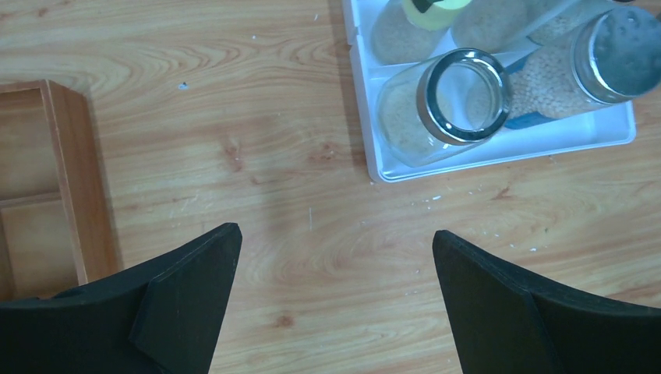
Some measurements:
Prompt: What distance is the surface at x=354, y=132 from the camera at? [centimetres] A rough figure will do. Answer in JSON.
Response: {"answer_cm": 34}

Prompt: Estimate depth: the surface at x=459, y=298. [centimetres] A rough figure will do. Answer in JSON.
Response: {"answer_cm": 11}

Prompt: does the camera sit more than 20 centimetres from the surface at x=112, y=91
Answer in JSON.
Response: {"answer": true}

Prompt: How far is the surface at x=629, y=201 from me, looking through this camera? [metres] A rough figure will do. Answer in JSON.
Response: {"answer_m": 0.38}

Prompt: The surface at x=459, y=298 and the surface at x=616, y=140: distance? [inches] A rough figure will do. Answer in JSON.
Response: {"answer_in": 13}

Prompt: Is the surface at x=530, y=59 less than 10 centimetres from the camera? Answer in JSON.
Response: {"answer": false}

